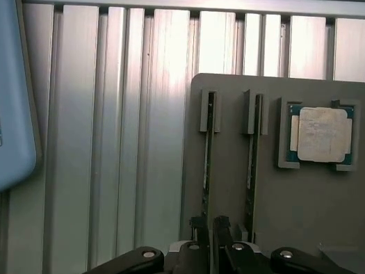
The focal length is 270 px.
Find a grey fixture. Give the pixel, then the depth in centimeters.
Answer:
(303, 198), 22.7 centimeters

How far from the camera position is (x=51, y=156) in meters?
0.239

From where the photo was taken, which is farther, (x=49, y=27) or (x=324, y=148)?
(x=49, y=27)

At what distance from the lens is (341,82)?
22.6cm

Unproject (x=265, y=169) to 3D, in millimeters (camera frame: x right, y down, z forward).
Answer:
(69, 27, 228)

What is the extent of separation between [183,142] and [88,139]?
0.082 metres

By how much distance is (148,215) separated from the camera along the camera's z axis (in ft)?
0.780

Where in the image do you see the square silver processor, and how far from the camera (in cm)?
(324, 133), 21.3 cm

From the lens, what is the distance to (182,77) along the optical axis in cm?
23.6

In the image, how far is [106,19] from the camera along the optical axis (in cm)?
24.2

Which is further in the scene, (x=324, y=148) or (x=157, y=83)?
(x=157, y=83)

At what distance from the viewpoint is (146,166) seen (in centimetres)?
23.8

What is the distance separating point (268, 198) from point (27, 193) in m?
0.206

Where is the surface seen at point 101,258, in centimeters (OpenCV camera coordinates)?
(-7.0, 10.6, 24.0)

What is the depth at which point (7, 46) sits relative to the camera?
207mm

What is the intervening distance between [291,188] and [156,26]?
0.181 meters

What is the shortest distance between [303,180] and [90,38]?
0.720 ft

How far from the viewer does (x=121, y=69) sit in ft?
0.784

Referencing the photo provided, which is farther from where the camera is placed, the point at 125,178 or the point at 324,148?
the point at 125,178
